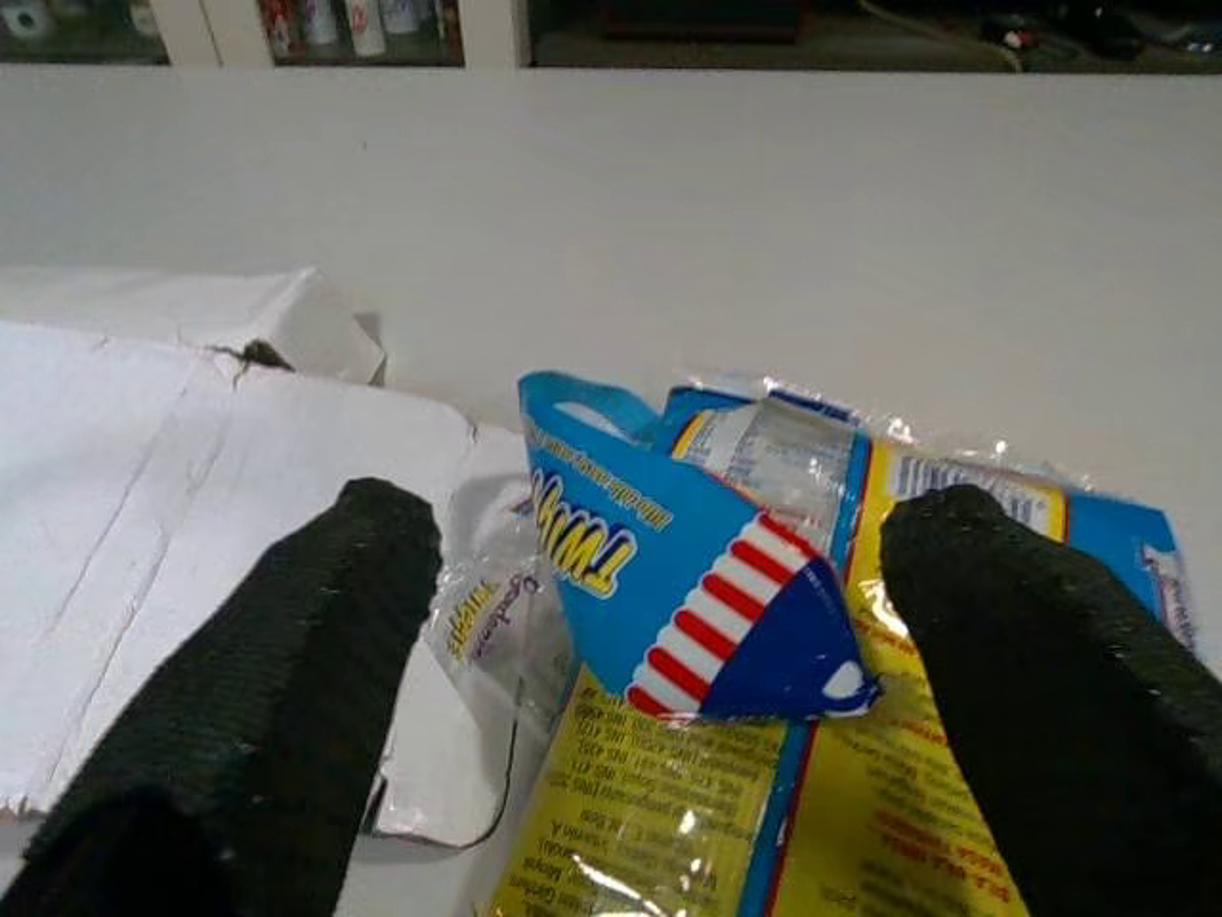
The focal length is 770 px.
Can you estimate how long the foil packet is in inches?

The physical length of the foil packet comes to roughly 2.7 inches.

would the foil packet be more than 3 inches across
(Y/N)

N.

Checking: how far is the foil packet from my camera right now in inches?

The foil packet has a depth from the camera of 4.6 inches.

